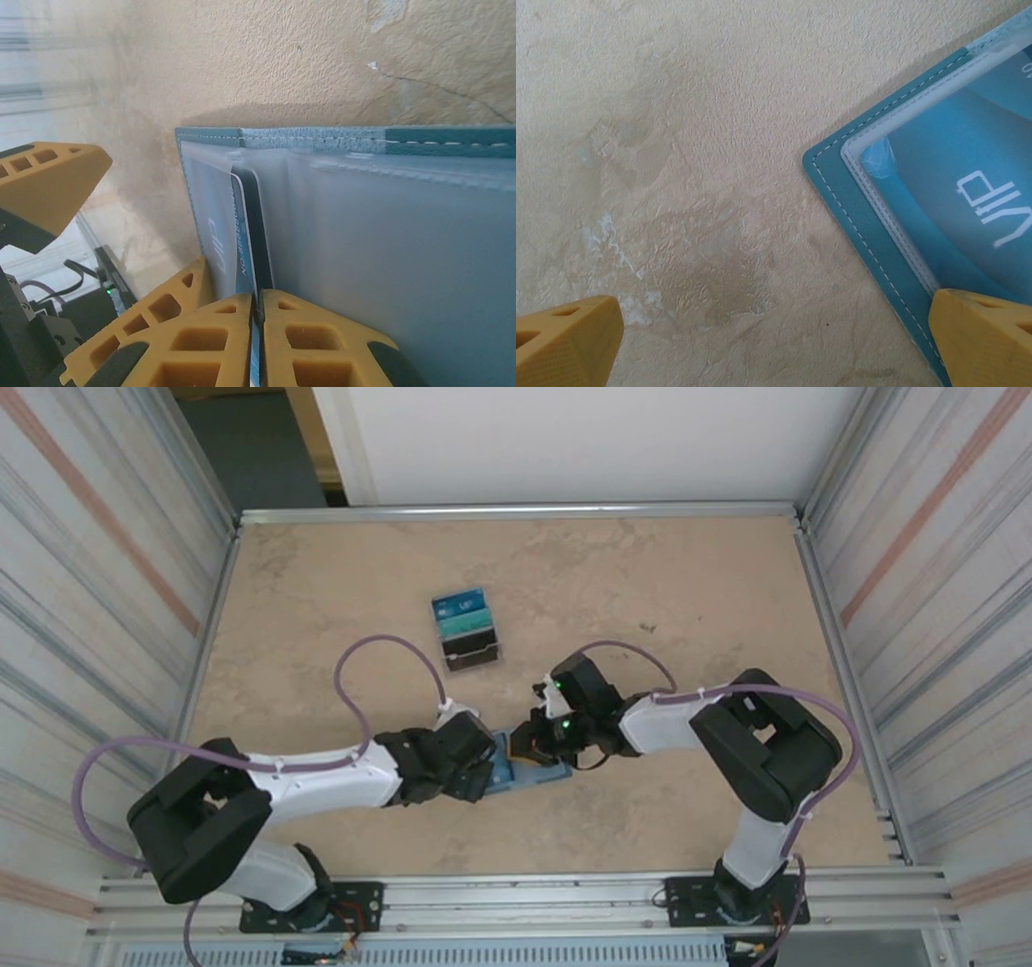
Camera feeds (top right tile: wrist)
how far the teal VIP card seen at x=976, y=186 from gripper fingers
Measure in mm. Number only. 69
